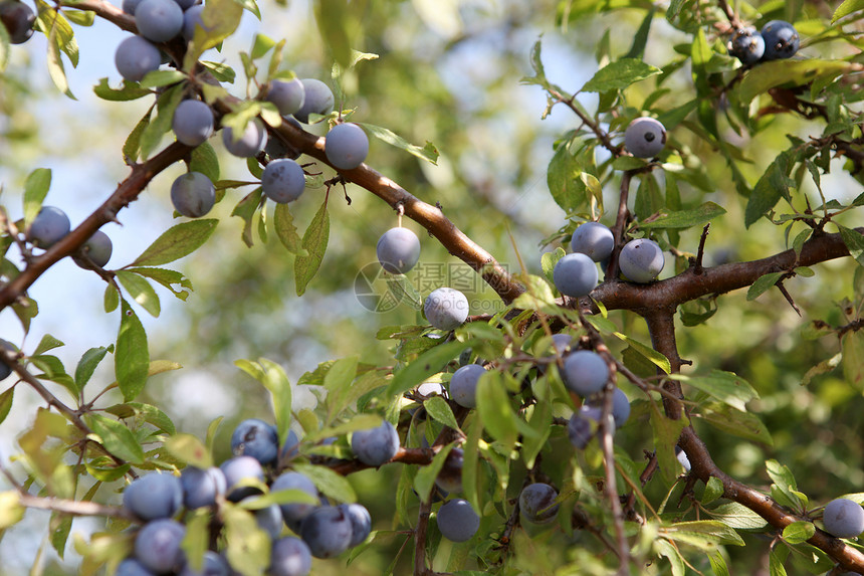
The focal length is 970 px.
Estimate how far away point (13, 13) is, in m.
0.250
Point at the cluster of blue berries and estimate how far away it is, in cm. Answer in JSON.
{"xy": [765, 42], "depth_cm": 32.5}
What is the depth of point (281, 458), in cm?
22.3
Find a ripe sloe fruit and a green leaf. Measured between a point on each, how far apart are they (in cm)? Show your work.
Ripe sloe fruit: pixel (154, 496), depth ≈ 20.4 cm
Green leaf: pixel (789, 74), depth ≈ 26.8 cm
Gap in the image plane ≈ 18.7 cm
Depth gap = 26.8 - 20.4 = 6.4 cm
Straight-line distance = √(gap in the image plane² + depth gap²) = √(18.7² + 6.4²) = 19.8 cm
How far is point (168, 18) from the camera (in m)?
0.237
